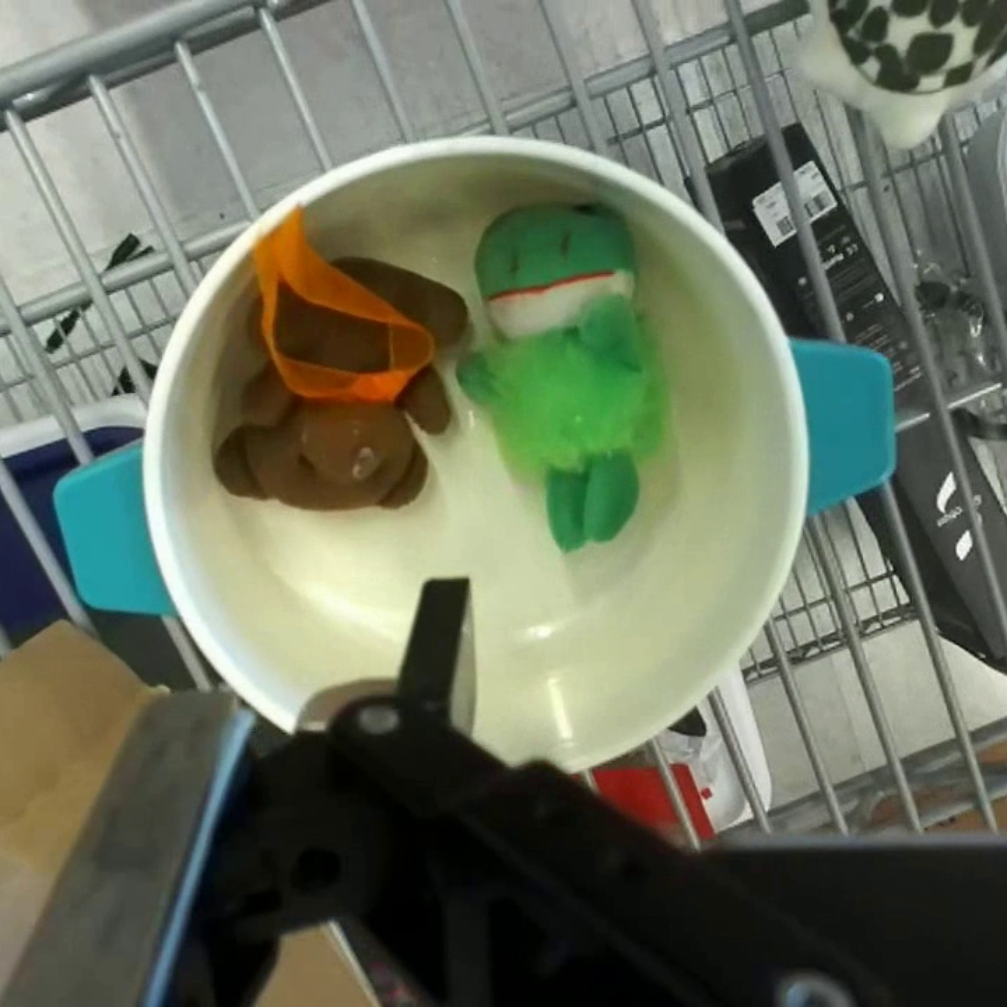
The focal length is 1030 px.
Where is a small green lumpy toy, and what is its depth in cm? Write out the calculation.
Pixel: (568, 375)
Endpoints: (521, 209), (600, 541)
Span in pixels = √((600 - 521)² + (541 - 209)²) = 341 px
Real span ≈ 7.2 cm
Distance from the camera = focal length × real span / span in pixels = 1030 × 7.2 / 341 = 21.7 cm
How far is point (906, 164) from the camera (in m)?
0.825
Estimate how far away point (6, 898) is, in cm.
20.2
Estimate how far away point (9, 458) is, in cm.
61.5
